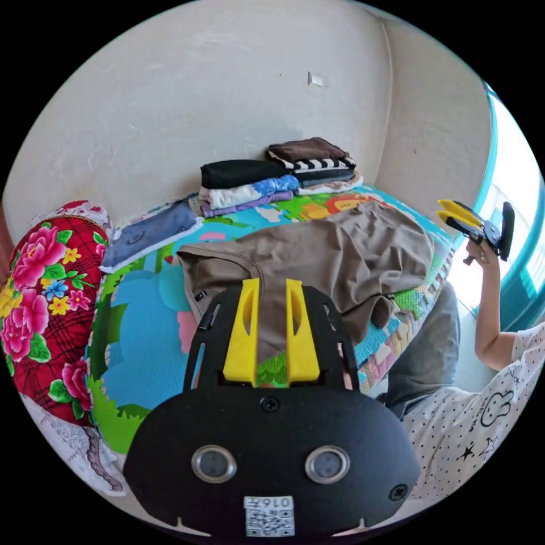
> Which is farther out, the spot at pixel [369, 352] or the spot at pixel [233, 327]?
In terms of distance to the camera, between the spot at pixel [369, 352] and the spot at pixel [233, 327] the larger belongs to the spot at pixel [369, 352].
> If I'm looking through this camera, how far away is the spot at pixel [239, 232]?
The spot at pixel [239, 232] has a depth from the camera of 460 mm.
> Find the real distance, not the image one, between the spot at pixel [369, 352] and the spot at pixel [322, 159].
The actual distance between the spot at pixel [369, 352] and the spot at pixel [322, 159] is close to 737 mm.
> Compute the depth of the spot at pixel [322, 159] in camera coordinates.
The spot at pixel [322, 159] has a depth from the camera of 574 mm.
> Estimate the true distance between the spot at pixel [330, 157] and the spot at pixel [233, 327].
The direct distance between the spot at pixel [330, 157] and the spot at pixel [233, 327] works out to 809 mm.
